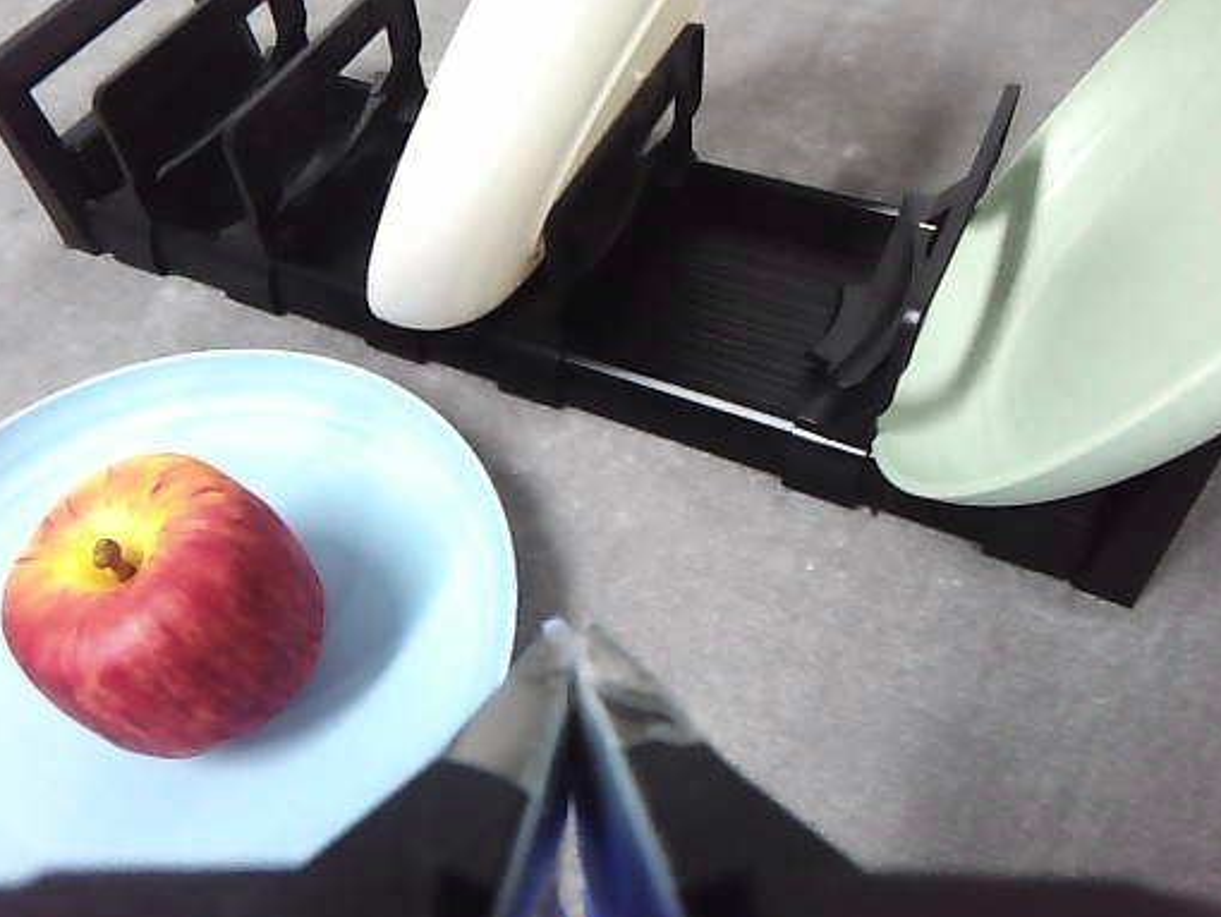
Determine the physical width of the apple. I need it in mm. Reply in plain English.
To grasp the apple, the gripper must open about 74 millimeters.
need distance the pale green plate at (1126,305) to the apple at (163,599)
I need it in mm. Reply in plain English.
The apple at (163,599) lies at a distance from the pale green plate at (1126,305) of about 244 millimeters.
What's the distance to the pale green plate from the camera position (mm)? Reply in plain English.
From where the picture was taken, the pale green plate is about 275 millimeters away.
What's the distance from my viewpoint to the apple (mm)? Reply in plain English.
Along the camera's viewing axis, the apple is 242 millimeters out.
